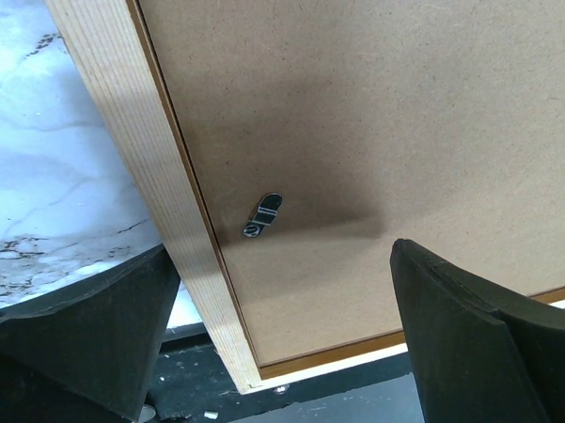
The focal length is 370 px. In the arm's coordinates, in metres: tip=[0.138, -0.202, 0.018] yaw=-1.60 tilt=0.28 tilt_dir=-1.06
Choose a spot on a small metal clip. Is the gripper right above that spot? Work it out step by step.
Small metal clip: pixel (266, 213)
Spot straight below the gripper: (286, 245)
Gap right in the picture ≈ -0.008 m
Gap up in the picture ≈ 0.022 m
Picture right, in the arm's axes = (cos(yaw), sin(yaw)) = (cos(-1.60), sin(-1.60)) = (-0.029, -1.000)
Picture up, in the arm's axes = (-sin(yaw), cos(yaw)) = (1.000, -0.029)
Move = gap right * picture right + gap up * picture up = -0.008 * (-0.029, -1.000) + 0.022 * (1.000, -0.029) = (0.022, 0.007) m
Target = tip + move = (0.138, -0.202) + (0.022, 0.007) = (0.160, -0.195) m
Length of the move = sqrt(0.022^2 + 0.007^2) = 0.023 m
Lined up (within 0.02 m)? 0.023 >= 0.02, so no
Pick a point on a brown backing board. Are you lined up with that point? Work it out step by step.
Brown backing board: pixel (420, 107)
Spot straight below the gripper: (286, 245)
Gap right in the picture ≈ 0.045 m
Gap up in the picture ≈ 0.056 m
Picture right, in the arm's axes = (cos(yaw), sin(yaw)) = (cos(-1.60), sin(-1.60)) = (-0.029, -1.000)
Picture up, in the arm's axes = (-sin(yaw), cos(yaw)) = (1.000, -0.029)
Move = gap right * picture right + gap up * picture up = 0.045 * (-0.029, -1.000) + 0.056 * (1.000, -0.029) = (0.055, -0.047) m
Target = tip + move = (0.138, -0.202) + (0.055, -0.047) = (0.193, -0.249) m
Length of the move = sqrt(0.055^2 + (-0.047)^2) = 0.072 m
Lined up (within 0.02 m)? 0.072 >= 0.02, so no
